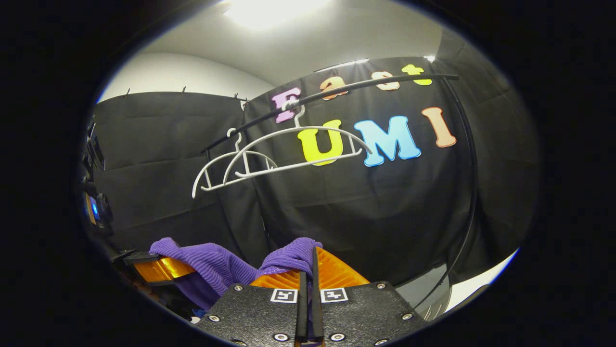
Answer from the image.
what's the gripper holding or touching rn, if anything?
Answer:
Purple ribbed fabric.
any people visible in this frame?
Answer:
No, nobody in view.
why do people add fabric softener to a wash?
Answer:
To make clothes softer and cut static.
Is the point located at (288,258) less than 5 cm from the camera? Yes or no?
Answer:
no
Estimate how far from the lens the point at (341,130) is. A rough figure will do.
Answer:
around 37 cm
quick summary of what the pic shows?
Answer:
A fisheye wrist view of a gripper with purple fabric at its fingers, in front of white hangers on a rail and colorful letters on a black curtain.
